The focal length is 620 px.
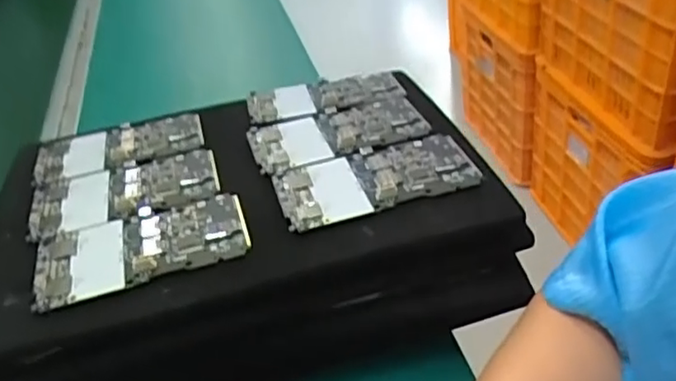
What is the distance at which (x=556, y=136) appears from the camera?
4.761ft

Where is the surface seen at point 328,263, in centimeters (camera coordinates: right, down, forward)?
(-0.6, 4.2, 36.4)

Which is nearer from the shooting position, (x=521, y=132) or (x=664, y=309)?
(x=664, y=309)

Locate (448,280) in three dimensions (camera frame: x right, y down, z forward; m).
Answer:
(0.070, 0.057, 0.394)

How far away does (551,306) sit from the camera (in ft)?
1.162

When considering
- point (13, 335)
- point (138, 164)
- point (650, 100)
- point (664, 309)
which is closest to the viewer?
point (664, 309)

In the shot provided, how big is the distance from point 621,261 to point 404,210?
0.128 meters

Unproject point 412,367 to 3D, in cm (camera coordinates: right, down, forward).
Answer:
(5.0, 11.8, 41.7)

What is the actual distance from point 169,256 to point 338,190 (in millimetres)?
115

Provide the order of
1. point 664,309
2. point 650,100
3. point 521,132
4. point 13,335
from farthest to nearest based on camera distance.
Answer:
point 521,132
point 650,100
point 13,335
point 664,309

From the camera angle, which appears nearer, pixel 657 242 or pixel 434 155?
pixel 657 242

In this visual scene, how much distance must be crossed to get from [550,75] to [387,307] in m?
1.203

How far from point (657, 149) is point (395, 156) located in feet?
2.757

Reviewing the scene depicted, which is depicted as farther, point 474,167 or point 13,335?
point 474,167

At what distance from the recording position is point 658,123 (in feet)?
3.455

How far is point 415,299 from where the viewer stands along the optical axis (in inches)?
15.49

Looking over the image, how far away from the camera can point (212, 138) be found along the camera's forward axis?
0.465 metres

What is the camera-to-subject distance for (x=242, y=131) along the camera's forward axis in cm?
46.5

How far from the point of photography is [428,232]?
374mm

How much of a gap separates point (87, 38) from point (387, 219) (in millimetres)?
681

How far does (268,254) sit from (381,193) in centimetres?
8.3

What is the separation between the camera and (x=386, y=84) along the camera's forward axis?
535 millimetres

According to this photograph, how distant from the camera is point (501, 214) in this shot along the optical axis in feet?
1.249
